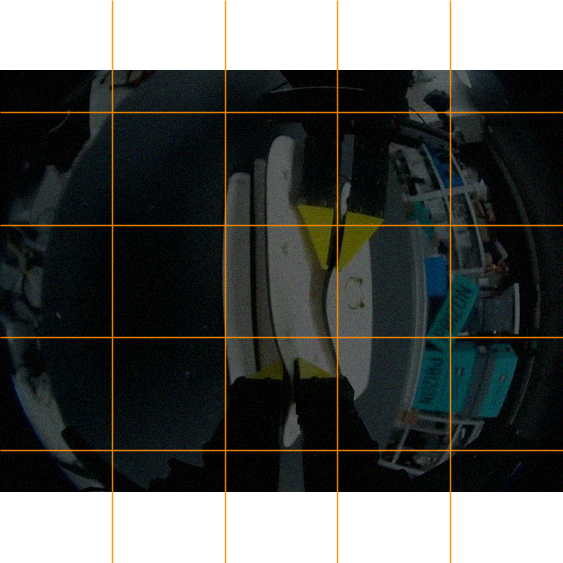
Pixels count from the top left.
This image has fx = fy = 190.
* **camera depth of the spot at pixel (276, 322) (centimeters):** 9.7
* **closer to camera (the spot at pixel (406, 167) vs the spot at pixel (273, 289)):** spot at pixel (273, 289)
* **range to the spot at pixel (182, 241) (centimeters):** 10.5
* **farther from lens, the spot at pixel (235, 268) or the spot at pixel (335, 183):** spot at pixel (235, 268)
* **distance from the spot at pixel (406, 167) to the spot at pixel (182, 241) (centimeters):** 361.6
